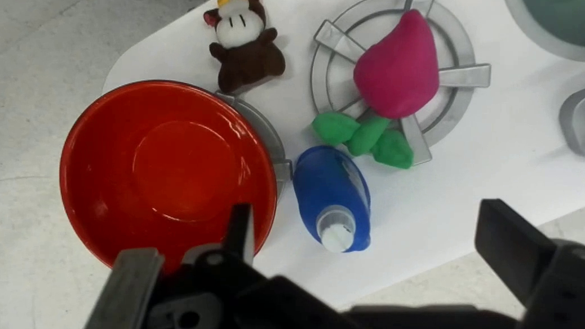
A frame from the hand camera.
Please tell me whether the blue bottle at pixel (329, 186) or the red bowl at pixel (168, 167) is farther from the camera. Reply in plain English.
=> In terms of distance to the camera, between the blue bottle at pixel (329, 186) and the red bowl at pixel (168, 167) the larger belongs to the red bowl.
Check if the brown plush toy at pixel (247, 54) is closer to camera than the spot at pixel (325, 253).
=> Yes
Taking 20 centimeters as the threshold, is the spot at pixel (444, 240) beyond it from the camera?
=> Yes
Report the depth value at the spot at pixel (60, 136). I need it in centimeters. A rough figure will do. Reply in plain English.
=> The camera is separated from the spot at pixel (60, 136) by 88 centimeters.
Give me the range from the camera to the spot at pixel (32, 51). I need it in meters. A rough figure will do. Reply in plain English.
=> The spot at pixel (32, 51) lies at roughly 0.83 meters from the camera.
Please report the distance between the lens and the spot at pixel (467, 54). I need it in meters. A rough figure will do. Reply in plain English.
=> The distance from the camera to the spot at pixel (467, 54) is 0.33 meters.
